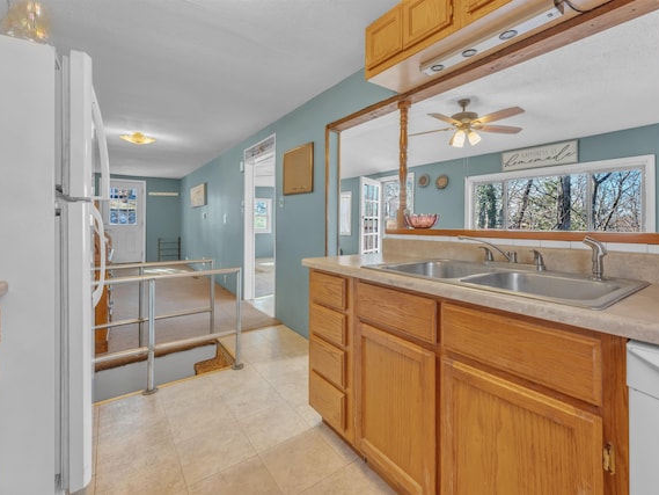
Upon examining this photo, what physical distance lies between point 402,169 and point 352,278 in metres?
0.98

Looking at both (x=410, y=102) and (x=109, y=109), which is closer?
(x=410, y=102)

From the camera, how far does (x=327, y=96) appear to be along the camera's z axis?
8.99 ft

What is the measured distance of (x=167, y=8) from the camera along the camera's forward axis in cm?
178

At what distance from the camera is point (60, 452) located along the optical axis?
3.95 ft

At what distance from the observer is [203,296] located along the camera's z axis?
480cm

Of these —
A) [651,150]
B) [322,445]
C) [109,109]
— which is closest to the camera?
[651,150]

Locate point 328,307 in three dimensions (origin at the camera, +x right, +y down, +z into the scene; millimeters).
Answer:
(-3, 289, 1529)

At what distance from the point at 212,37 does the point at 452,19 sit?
4.93 ft

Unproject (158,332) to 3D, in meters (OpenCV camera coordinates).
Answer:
(-1.67, 0.83, 3.19)

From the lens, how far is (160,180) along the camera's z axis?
27.3 feet

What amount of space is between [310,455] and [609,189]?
1.66 m

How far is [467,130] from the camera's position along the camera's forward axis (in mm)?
1673

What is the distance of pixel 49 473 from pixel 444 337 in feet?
4.54

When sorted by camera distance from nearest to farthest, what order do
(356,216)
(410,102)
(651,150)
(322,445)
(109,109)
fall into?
(651,150)
(322,445)
(410,102)
(356,216)
(109,109)

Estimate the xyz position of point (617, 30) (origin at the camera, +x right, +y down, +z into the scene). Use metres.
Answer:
(1.06, -0.80, 1.13)

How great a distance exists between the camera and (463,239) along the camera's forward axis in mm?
1518

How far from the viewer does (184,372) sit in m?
2.89

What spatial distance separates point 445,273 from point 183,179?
26.8 feet

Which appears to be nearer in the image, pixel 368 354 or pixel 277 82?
pixel 368 354

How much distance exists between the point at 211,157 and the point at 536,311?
592 cm

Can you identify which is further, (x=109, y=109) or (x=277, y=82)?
(x=109, y=109)

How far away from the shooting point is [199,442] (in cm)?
157
